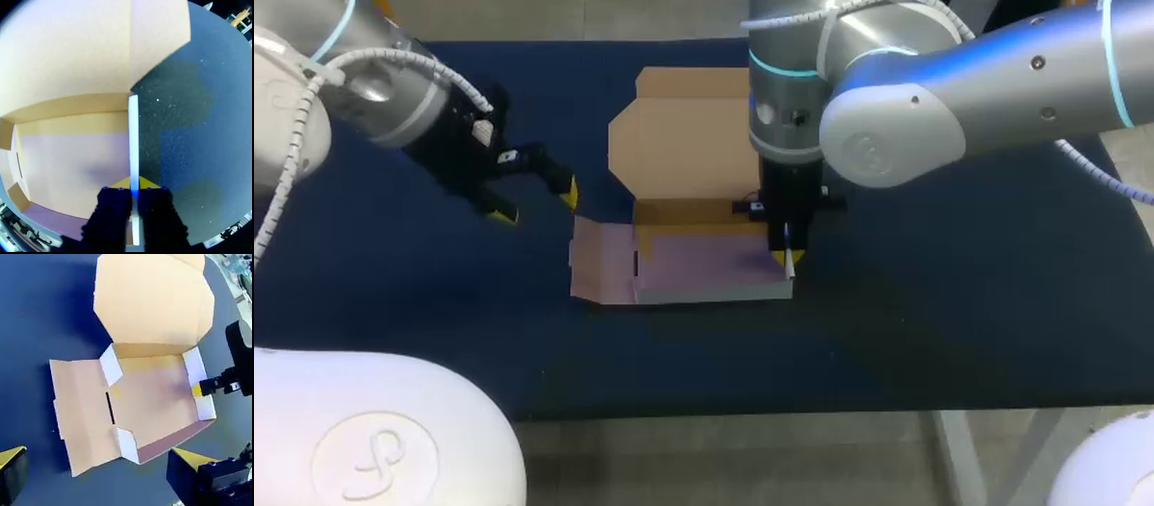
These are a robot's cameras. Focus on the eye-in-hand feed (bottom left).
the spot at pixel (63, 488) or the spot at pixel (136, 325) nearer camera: the spot at pixel (63, 488)
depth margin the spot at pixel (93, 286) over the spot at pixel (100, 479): 0.062 metres
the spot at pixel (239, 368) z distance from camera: 0.267 metres
